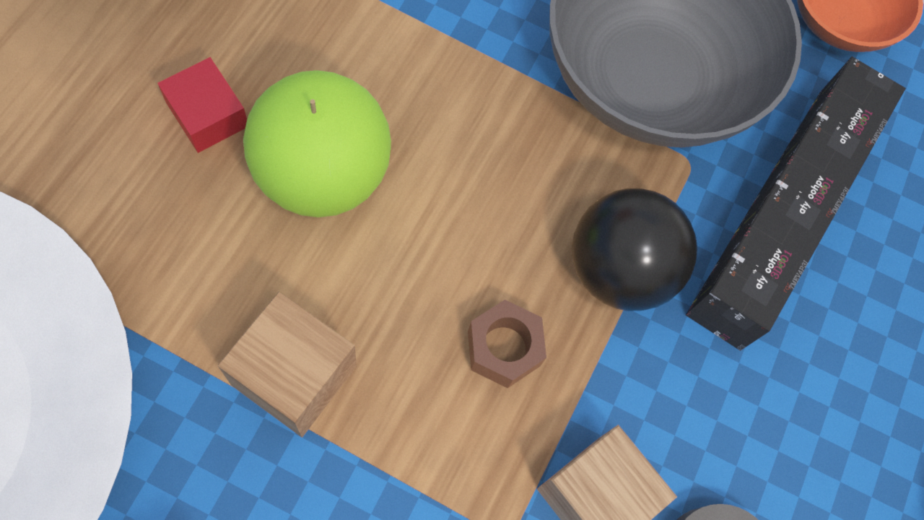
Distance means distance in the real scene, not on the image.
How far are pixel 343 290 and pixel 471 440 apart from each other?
0.108 m

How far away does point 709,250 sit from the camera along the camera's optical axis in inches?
21.28

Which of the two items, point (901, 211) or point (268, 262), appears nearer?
point (268, 262)

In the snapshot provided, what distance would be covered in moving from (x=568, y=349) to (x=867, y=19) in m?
0.308

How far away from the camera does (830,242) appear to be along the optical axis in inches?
21.63

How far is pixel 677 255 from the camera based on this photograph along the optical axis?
469 mm

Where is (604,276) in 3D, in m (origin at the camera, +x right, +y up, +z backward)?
(0.074, -0.008, -0.475)

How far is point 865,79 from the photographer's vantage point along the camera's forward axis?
0.539 metres

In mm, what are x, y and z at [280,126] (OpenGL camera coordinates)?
(-92, 67, -464)

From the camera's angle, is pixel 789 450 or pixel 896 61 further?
pixel 896 61

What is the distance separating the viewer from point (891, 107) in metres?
0.534

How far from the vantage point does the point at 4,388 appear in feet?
1.557

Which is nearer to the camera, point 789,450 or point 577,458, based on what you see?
point 577,458

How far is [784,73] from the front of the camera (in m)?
0.531

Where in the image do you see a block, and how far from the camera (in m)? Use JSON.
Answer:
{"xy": [608, 483], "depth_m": 0.445}

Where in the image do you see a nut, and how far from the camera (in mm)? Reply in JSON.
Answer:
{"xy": [516, 323], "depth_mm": 499}

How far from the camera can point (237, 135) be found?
53.7 centimetres

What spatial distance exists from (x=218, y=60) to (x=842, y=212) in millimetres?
389

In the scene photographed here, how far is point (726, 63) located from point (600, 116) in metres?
0.113
